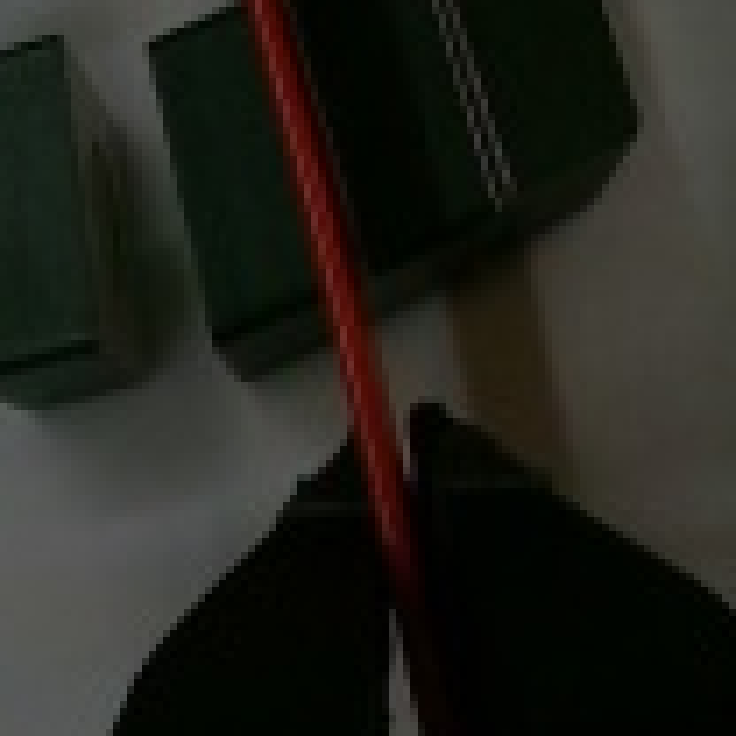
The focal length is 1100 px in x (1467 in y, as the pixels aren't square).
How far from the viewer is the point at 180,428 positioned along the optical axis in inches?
7.96

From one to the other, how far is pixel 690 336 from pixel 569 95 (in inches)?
1.96

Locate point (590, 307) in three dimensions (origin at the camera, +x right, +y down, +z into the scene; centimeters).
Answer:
(4.1, -0.8, 20.1)

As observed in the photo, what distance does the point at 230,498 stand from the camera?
20.1 centimetres

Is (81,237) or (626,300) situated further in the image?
(626,300)

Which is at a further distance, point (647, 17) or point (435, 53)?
point (647, 17)

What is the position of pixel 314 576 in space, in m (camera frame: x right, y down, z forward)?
(-0.005, 0.014, 0.097)

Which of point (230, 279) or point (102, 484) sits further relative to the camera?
point (102, 484)

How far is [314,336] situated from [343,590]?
0.308ft

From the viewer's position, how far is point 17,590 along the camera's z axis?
0.20m

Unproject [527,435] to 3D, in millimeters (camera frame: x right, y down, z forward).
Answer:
(29, 9, 199)

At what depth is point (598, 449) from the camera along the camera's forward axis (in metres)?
0.20

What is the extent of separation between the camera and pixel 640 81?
205 mm

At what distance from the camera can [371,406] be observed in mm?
115

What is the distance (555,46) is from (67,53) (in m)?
0.08

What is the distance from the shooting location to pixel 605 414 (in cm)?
19.9

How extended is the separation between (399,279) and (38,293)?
0.186ft

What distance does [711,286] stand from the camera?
20.1 cm

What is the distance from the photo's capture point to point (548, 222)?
0.19 meters

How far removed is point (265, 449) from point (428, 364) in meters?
0.03
